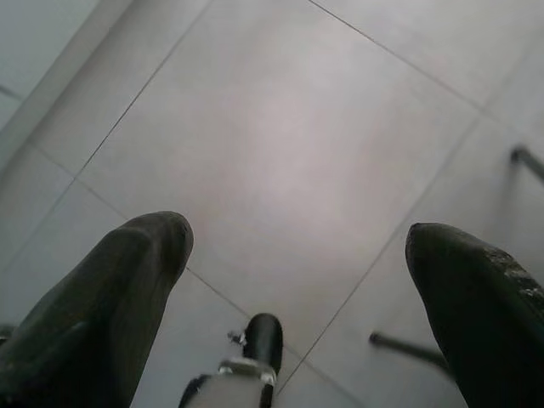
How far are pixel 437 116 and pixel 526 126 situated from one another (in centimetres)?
15.1

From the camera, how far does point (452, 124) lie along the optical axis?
1.999 ft

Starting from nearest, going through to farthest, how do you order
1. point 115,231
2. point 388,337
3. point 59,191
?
point 115,231 < point 388,337 < point 59,191

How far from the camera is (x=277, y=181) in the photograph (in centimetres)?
62.6

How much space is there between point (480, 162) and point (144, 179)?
612 mm

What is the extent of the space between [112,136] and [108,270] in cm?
68.2

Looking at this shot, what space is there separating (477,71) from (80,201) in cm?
77.8

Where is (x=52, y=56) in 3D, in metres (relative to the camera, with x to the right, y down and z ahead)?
(-0.397, -0.259, 0.620)

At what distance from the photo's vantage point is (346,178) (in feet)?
2.02

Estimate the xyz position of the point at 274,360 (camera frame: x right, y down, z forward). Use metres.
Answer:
(0.004, 0.267, 0.569)

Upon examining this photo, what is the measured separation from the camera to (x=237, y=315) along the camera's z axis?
62.1cm

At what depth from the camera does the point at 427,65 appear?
0.62 metres

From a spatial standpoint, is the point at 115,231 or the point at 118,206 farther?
the point at 118,206

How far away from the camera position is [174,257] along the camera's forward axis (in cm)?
9.2

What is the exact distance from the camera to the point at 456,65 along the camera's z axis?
2.018ft

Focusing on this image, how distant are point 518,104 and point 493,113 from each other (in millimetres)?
45

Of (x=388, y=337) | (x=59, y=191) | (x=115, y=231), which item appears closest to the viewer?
(x=115, y=231)

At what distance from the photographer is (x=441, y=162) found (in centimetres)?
60.6

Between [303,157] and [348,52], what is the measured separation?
0.21m

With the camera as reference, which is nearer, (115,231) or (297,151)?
(115,231)

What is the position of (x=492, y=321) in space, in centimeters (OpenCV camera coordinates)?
(4.2, 2.3, 6.5)

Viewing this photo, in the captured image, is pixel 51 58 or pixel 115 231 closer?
pixel 115 231

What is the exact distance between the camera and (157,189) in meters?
0.65
